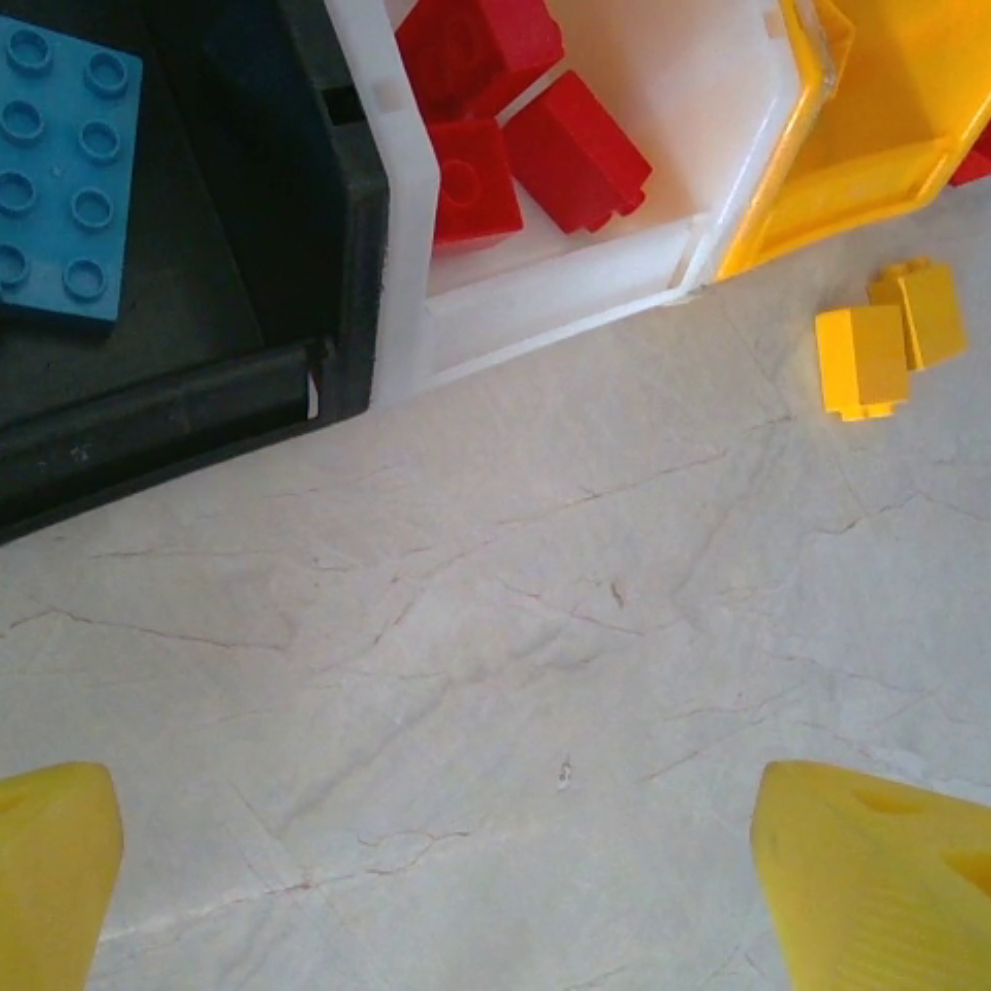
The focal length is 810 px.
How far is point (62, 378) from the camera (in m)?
0.199
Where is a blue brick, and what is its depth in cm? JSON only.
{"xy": [62, 93], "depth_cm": 18.3}
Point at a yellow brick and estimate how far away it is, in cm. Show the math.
Location: (921, 288)
Edge pixels: (903, 264), (941, 360)
Apparent size = √((941 - 903)² + (360 - 264)²) = 103 px
Physical size ≈ 4.2 cm
Distance = focal length × physical size / apparent size = 810 × 4.2 / 103 = 33.0 cm
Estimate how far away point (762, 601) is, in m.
0.302
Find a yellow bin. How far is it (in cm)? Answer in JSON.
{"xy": [921, 71], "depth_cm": 28.0}
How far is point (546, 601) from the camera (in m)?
0.261
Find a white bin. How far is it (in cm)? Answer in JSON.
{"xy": [696, 77], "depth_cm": 21.8}
